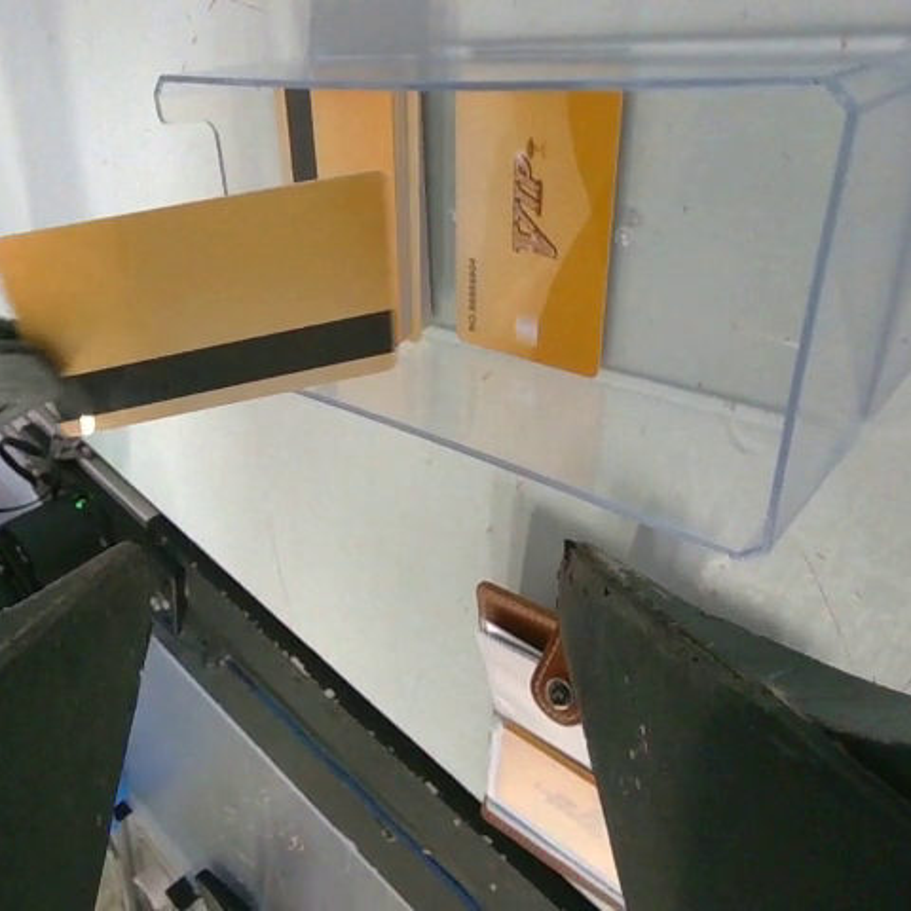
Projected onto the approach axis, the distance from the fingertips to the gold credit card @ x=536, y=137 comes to 135 mm.
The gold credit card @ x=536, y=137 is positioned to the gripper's right.
